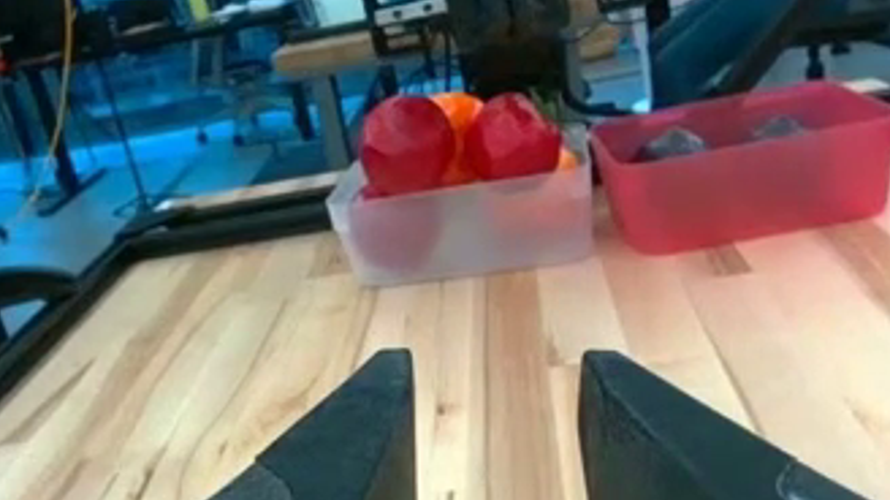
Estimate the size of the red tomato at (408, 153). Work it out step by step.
True size ≈ 6.3 cm
Edge pixels: (408, 96), (408, 191)
Size in the image = 191 - 96 = 95 px
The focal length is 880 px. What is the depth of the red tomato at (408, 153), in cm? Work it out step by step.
Depth = focal length * true size / size in the image = 880 * 6.3 / 95 = 58.4 cm
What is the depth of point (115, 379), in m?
0.57
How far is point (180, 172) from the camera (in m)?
3.64
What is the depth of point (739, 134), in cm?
65.7
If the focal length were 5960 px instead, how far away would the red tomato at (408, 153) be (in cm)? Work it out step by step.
Depth = focal length * true size / size in the image = 5960 * 6.3 / 95 = 395.2 cm
